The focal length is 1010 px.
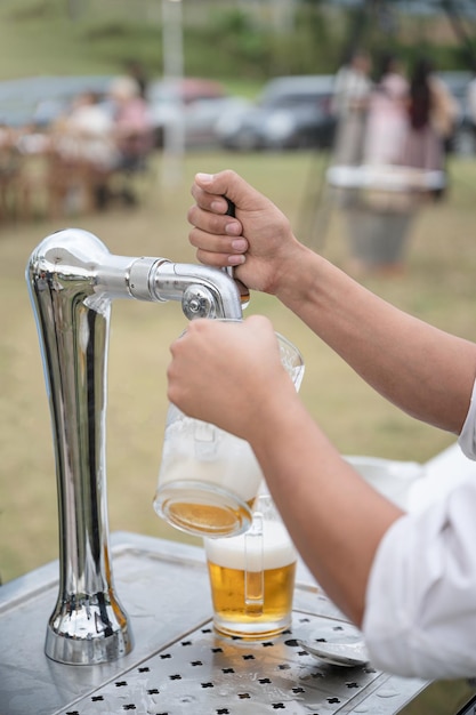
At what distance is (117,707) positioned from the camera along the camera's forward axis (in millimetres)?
820

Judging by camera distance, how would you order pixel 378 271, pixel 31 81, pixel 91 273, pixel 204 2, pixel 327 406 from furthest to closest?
1. pixel 204 2
2. pixel 31 81
3. pixel 378 271
4. pixel 327 406
5. pixel 91 273

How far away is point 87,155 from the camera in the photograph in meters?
7.81

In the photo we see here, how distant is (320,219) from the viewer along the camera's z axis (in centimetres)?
651

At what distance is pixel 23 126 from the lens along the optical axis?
780 cm

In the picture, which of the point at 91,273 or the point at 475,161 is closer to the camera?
the point at 91,273

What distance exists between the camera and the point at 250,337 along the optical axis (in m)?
0.67

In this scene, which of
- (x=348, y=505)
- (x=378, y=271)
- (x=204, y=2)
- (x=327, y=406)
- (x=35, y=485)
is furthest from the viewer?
(x=204, y=2)

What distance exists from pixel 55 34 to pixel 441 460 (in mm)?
10651

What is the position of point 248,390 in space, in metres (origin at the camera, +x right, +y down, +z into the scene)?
(0.01, 0.02, 0.65)

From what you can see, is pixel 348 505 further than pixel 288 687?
No

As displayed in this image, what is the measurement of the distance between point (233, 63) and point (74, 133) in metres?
5.46

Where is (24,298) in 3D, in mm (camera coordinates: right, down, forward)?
(-1172, -323, 5559)

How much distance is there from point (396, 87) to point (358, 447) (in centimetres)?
454

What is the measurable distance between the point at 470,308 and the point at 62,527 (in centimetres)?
482

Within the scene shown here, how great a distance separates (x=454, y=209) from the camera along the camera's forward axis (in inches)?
352

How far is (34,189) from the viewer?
7559 millimetres

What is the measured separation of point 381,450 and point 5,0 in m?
9.50

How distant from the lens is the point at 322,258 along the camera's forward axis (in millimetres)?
1023

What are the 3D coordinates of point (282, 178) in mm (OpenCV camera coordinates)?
(447, -1796, 10172)

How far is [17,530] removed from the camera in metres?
2.90

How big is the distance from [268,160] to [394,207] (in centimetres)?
539

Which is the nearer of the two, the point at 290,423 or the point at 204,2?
the point at 290,423
